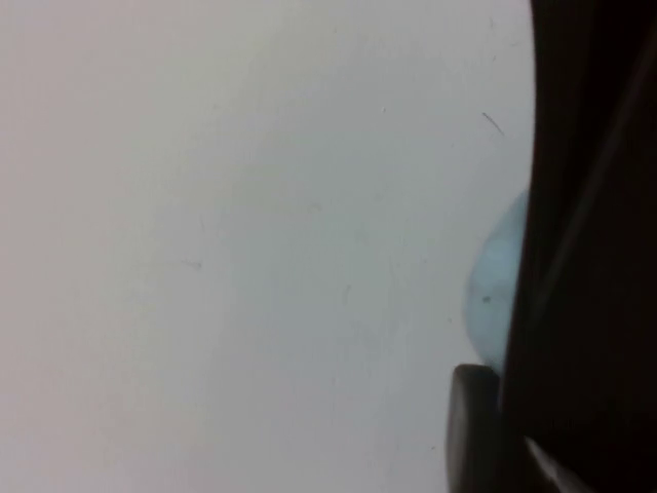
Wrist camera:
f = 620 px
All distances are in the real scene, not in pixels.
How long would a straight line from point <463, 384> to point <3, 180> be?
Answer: 12.0 inches
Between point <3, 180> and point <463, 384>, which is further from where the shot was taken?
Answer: Point <3, 180>
